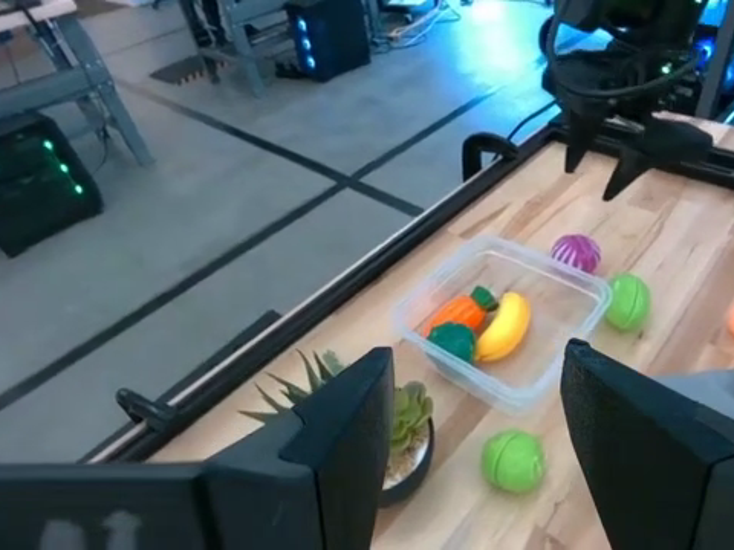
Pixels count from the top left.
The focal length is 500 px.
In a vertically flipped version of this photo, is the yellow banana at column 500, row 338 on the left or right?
Right.
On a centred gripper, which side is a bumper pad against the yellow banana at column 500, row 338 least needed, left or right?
Left.
